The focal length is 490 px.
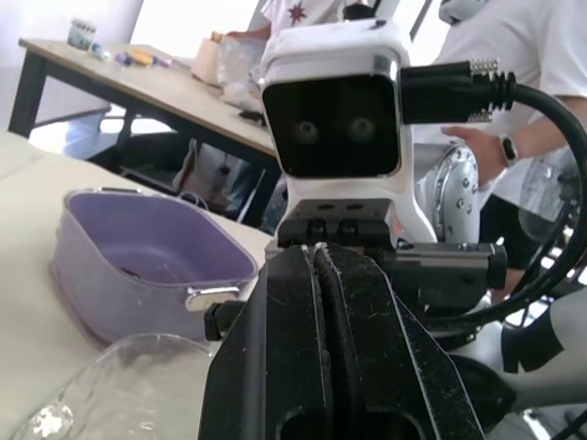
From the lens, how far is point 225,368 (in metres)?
0.065

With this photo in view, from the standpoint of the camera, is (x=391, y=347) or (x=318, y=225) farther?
(x=318, y=225)

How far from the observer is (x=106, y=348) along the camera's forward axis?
35.4 cm

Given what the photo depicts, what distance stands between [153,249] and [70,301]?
0.415 feet

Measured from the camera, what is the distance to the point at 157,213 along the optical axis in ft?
1.596

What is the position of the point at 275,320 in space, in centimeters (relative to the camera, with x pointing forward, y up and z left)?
(6.8, -1.4, 0.3)

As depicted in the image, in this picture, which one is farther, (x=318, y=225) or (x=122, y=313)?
(x=122, y=313)

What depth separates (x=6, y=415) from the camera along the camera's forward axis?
275 millimetres

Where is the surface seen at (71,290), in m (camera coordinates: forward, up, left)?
(0.374, -0.055, 0.175)

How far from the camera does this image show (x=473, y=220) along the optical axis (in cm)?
29.2

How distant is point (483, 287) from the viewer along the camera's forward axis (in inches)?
6.18

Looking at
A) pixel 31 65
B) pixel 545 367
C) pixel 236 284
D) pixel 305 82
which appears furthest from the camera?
pixel 31 65

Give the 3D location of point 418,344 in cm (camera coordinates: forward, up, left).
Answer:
(6.8, -1.7, -1.7)

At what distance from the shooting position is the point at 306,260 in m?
0.086

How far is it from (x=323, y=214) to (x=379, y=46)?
0.181 ft

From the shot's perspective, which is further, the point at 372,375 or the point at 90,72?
the point at 90,72

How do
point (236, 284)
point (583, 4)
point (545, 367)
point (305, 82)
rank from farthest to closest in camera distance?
point (583, 4), point (236, 284), point (545, 367), point (305, 82)

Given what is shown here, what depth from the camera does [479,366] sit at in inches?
11.87

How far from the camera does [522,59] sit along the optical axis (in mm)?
952

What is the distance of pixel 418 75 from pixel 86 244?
0.946 feet

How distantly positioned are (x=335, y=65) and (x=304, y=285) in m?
0.089

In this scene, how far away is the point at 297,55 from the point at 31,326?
307 mm

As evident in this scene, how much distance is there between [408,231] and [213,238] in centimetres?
31.6
